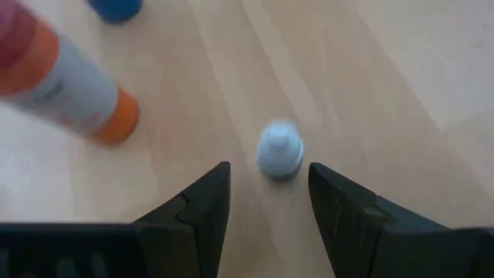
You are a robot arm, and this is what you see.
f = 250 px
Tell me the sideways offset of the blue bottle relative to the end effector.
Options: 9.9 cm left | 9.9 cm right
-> 9.9 cm left
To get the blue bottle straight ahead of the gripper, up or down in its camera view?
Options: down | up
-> up
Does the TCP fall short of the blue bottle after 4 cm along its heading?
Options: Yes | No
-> Yes
